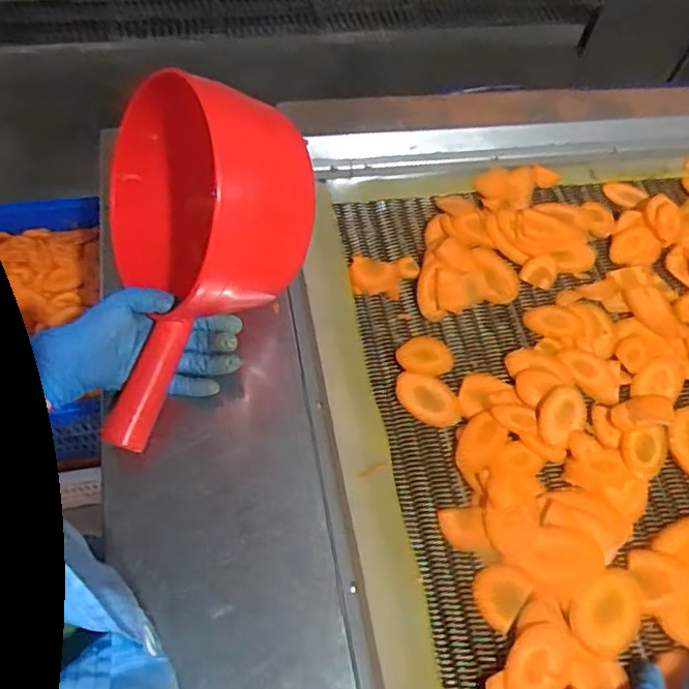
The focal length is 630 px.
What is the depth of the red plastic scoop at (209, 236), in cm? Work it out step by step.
Edge pixels: (151, 75), (143, 449)
True size ≈ 35.9 cm
Size in pixels = √((151 − 143)² + (449 − 75)²) = 374 px
Depth = focal length × true size ÷ size in pixels = 630 × 35.9 ÷ 374 = 60.5 cm
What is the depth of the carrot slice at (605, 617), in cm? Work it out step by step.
Edge pixels: (608, 568), (607, 656)
True size ≈ 7.5 cm
Size in pixels = √((608 − 607)² + (656 − 568)²) = 88 px
Depth = focal length × true size ÷ size in pixels = 630 × 7.5 ÷ 88 = 53.7 cm
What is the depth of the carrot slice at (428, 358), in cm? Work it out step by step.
Edge pixels: (395, 351), (453, 361)
True size ≈ 6.1 cm
Size in pixels = √((453 − 395)² + (361 − 351)²) = 59 px
Depth = focal length × true size ÷ size in pixels = 630 × 6.1 ÷ 59 = 65.1 cm
